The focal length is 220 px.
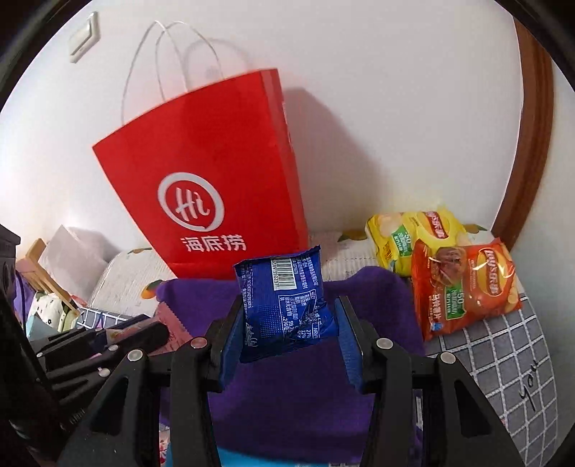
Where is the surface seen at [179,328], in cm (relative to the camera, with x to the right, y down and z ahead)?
(-9.1, 6.7, 15.3)

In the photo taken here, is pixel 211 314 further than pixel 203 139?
Yes

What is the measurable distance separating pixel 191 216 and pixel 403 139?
318mm

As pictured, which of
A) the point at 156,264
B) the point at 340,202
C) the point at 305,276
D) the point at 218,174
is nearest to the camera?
the point at 305,276

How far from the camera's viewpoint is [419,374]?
6.0 cm

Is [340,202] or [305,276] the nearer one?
[305,276]

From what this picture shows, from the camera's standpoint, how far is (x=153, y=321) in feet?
0.44

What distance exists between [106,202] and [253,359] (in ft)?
1.65

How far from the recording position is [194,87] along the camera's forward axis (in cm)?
23.2

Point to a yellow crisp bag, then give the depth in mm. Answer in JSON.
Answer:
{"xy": [413, 234], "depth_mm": 274}

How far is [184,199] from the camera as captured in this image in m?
0.22

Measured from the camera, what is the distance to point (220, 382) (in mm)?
62

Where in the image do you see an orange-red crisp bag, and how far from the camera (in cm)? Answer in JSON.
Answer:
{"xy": [464, 287], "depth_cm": 20.3}

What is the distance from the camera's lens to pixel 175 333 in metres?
0.15

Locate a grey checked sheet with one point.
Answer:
(503,345)

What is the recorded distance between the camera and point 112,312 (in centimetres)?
30.9

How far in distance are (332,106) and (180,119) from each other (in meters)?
0.20

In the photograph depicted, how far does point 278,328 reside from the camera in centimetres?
10.2

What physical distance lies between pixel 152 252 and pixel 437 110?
2.011 feet

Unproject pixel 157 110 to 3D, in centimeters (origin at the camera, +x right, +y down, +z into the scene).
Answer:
(-12.7, -12.7, 15.1)

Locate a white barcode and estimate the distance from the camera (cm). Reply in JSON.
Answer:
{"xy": [284, 274], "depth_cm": 11.9}
